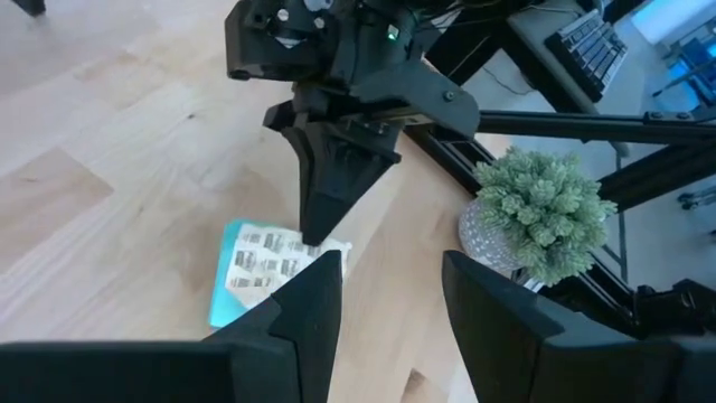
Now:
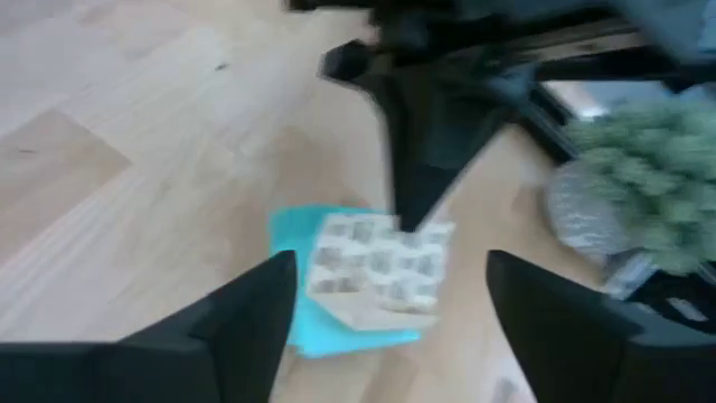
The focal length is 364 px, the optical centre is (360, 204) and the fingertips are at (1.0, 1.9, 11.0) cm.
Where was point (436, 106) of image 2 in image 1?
[328, 153]
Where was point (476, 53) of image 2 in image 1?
[355, 118]
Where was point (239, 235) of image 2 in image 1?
[199, 247]
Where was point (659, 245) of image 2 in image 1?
[533, 263]
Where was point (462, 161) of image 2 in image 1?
[355, 194]
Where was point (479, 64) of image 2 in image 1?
[357, 125]
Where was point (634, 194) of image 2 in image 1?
[516, 223]
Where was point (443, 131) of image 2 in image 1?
[334, 171]
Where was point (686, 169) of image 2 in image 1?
[545, 205]
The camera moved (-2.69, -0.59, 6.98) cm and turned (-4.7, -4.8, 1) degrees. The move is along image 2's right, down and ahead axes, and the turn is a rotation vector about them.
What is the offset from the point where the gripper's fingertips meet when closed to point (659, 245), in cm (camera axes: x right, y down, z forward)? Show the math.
In image 1: (533, 263)
Lens distortion: small
Corrected for the turn = (533, 263) rotated by (4.7, 4.8, -1) degrees = (571, 231)
Disparity in x = 571 - 659 = -88 px
Pixels from centre = 571 - 360 = 211 px
Depth = (focal length · move right - pixels from centre · move ahead) / disparity = (364 · (-2.69) - 211 · 6.98) / (-88) = (-979.16 - 1472.78) / (-88) = -2451.94 / (-88) = 27.9 cm
Right of the camera ≈ 23.3 cm
Down from the camera ≈ 3.2 cm
Offset = (right, down, depth) - fingertips = (23.3, 3.2, 27.9) - (1.0, 1.9, 11.0) = (22.3, 1.3, 16.9) cm
Between the fingers? no
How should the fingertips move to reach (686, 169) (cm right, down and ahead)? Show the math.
In image 1: (545, 205)
Lens distortion: small
Corrected for the turn = (545, 205) rotated by (4.7, 4.8, -1) degrees = (586, 171)
Disparity in x = 586 - 686 = -100 px
Pixels from centre = 586 - 360 = 226 px
Depth = (focal length · move right - pixels from centre · move ahead) / disparity = (364 · (-2.69) - 226 · 6.98) / (-100) = (-979.16 - 1577.48) / (-100) = -2556.64 / (-100) = 25.6 cm
Right of the camera ≈ 23.2 cm
Down from the camera ≈ -2.5 cm
Offset = (right, down, depth) - fingertips = (23.2, -2.5, 25.6) - (1.0, 1.9, 11.0) = (22.2, -4.4, 14.6) cm
Between the fingers? no
